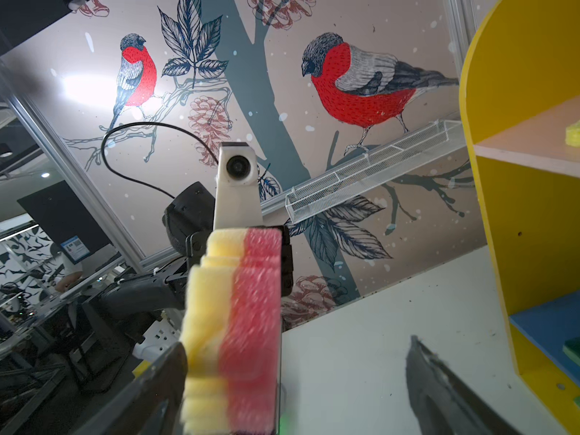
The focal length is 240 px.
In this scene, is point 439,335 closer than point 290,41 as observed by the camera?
Yes

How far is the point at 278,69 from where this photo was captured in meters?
0.61

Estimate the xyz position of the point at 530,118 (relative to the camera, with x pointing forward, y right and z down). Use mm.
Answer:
(272, 277, -107)

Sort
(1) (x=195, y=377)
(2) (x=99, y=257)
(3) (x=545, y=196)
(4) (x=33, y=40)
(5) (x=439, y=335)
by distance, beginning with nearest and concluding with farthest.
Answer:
(1) (x=195, y=377) → (3) (x=545, y=196) → (5) (x=439, y=335) → (4) (x=33, y=40) → (2) (x=99, y=257)

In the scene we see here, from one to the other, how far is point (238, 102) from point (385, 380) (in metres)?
0.70

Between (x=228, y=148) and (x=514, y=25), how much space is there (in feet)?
1.03

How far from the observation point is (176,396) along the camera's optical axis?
0.289 feet

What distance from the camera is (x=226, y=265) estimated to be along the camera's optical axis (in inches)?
4.27

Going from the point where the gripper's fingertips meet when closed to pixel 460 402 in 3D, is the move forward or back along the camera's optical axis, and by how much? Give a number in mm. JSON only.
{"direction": "back", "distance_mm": 31}

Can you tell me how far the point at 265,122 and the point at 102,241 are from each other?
676 mm

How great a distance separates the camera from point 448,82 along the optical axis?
612 millimetres

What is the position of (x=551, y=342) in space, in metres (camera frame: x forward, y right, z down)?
(0.317, 0.348, 0.155)

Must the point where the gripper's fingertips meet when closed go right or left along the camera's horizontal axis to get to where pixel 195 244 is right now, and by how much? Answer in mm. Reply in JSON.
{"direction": "left", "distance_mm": 86}

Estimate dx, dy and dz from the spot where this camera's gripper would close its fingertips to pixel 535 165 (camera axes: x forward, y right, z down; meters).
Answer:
(0.119, 0.220, -0.093)

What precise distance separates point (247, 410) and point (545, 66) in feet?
1.32

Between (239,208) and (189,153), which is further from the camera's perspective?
(189,153)

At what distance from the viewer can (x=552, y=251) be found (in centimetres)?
33.0

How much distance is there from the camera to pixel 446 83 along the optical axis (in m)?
0.61

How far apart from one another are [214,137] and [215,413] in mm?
651

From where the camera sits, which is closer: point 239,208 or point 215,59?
point 239,208

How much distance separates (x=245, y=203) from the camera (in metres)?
0.24

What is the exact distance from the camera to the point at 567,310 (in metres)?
0.34

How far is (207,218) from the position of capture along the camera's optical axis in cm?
30.2

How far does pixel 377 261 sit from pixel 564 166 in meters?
0.62

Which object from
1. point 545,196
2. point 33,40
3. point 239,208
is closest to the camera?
point 239,208

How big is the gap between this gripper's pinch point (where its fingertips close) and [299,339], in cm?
69.4

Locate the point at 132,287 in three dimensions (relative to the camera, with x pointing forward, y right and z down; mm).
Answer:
(400, -251, 105)
